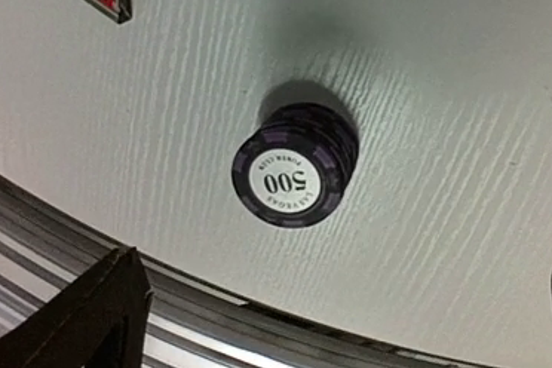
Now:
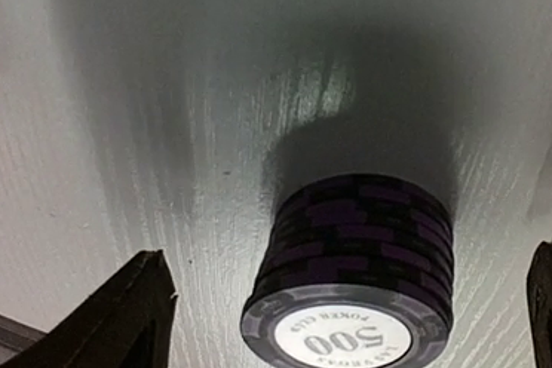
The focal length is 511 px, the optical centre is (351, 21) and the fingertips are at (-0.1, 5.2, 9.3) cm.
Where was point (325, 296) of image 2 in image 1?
[281, 141]
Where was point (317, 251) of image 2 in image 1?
[283, 123]
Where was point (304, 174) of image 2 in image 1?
[286, 99]
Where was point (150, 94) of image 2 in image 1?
[217, 40]
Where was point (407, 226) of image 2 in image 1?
[330, 125]
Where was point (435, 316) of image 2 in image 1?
[334, 168]
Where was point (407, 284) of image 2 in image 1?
[323, 145]
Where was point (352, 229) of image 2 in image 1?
[302, 118]
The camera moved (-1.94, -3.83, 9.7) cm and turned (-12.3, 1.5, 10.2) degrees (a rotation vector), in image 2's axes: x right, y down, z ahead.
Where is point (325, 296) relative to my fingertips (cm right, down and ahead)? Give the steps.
Match in image 1: (281, 141)
Lens distortion: too large to triangulate
Depth by eye ≈ 7.8 cm
Right of the camera ≈ -0.4 cm
Down from the camera ≈ 4.6 cm
From the fingertips = (right, down, depth) - fingertips = (-0.4, 4.6, 7.8) - (-0.1, 5.2, 9.3) = (-0.3, -0.6, -1.5) cm
If I closed now, would that point be between the fingertips? maybe
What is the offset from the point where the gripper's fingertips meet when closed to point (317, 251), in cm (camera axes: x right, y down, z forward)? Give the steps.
Match in image 1: (283, 123)
Lens distortion: significant, but it mostly cancels in the depth
Without the rotation = (283, 123) rotated by (12.3, -1.5, -10.2) degrees = (280, 24)
Shift in y = 24 - 251 = -227 px
Pixels from centre = 24 - 21 = 3 px
Depth = (focal length * move down - pixels from centre * move ahead) / shift = (511 * (-3.83) - 3 * 9.7) / (-227) = (-1957.13 - 29.1) / (-227) = -1986.23 / (-227) = 8.7 cm
Right of the camera ≈ -0.6 cm
Down from the camera ≈ 4.2 cm
From the fingertips = (right, down, depth) - fingertips = (-0.6, 4.2, 8.7) - (-0.1, 5.2, 9.3) = (-0.5, -1.0, -0.6) cm
If I closed now, would that point be between the fingertips? maybe
